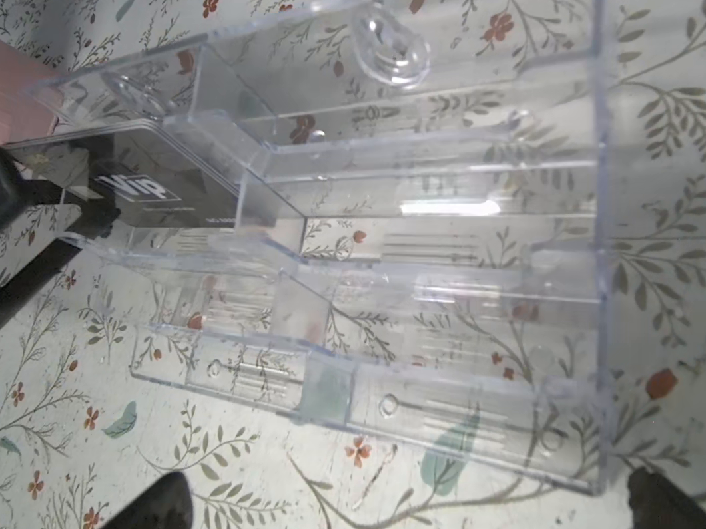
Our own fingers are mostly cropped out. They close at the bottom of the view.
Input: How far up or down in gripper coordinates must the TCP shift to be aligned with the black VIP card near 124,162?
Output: Up: 5 centimetres.
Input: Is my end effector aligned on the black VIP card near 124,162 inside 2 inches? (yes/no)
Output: No.
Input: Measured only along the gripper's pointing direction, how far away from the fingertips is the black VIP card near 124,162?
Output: 8 centimetres.
